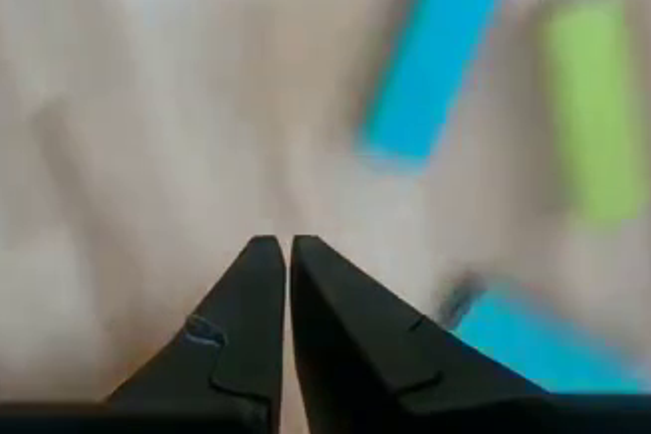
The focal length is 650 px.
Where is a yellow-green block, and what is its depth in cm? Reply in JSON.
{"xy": [600, 116], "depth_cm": 21.2}
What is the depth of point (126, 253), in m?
0.249
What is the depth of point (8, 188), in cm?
24.6
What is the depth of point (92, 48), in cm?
23.1
